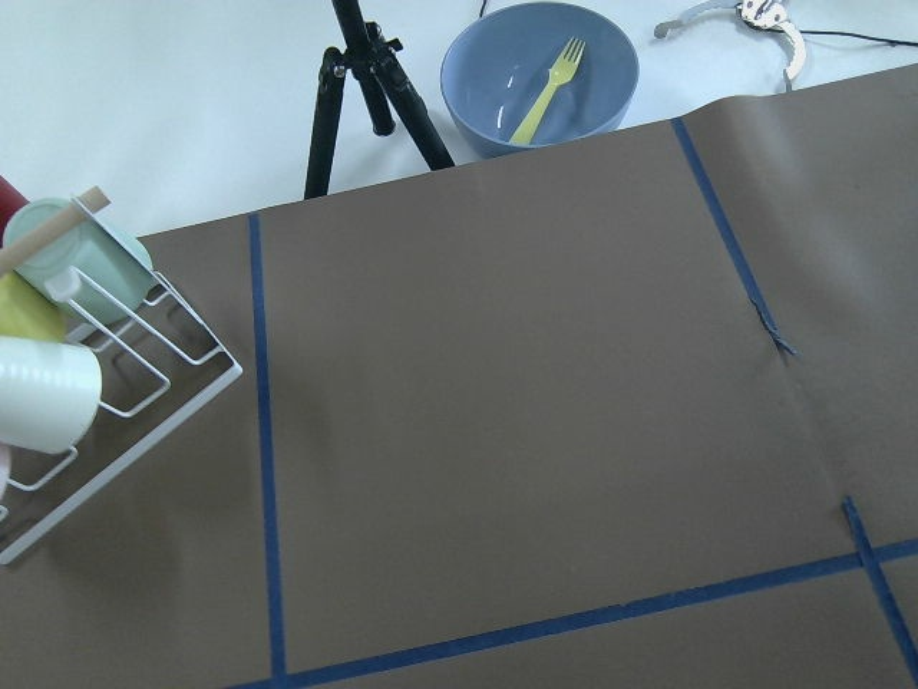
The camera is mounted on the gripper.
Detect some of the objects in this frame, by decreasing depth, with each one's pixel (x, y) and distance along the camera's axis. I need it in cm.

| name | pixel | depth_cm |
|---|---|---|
| yellow fork | [564, 68] | 72.0 |
| blue bowl | [492, 72] | 71.8 |
| red object | [12, 200] | 60.9 |
| black tripod | [372, 59] | 56.8 |
| white dish rack | [161, 363] | 55.1 |
| light green cup | [122, 266] | 46.4 |
| yellow cup | [25, 312] | 43.4 |
| white cup | [50, 391] | 42.0 |

